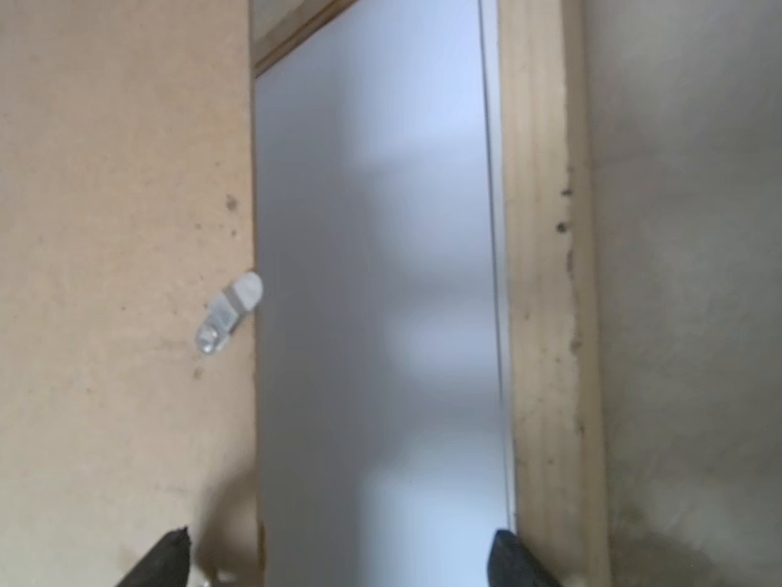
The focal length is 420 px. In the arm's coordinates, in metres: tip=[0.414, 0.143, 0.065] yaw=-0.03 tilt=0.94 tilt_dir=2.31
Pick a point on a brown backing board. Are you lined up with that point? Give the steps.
Brown backing board: at (0, 237)
Going straight down, the gripper lands at: (440, 514)
Offset right in the image ~ -0.083 m
Offset up in the image ~ 0.079 m
Image right, in the arm's axes = (cos(yaw), sin(yaw)) = (cos(-0.03), sin(-0.03)) = (1.000, -0.030)
Image up, in the arm's axes = (-sin(yaw), cos(yaw)) = (0.030, 1.000)
Move = offset right * image right + offset up * image up = -0.083 * (1.000, -0.030) + 0.079 * (0.030, 1.000) = (-0.081, 0.081) m
New position = tip + move = (0.414, 0.143) + (-0.081, 0.081) = (0.333, 0.224) m
Distance to move = sqrt((-0.081)**2 + 0.081**2) = 0.115 m
Lined up (within 0.02 m)? 0.115 >= 0.02, so no
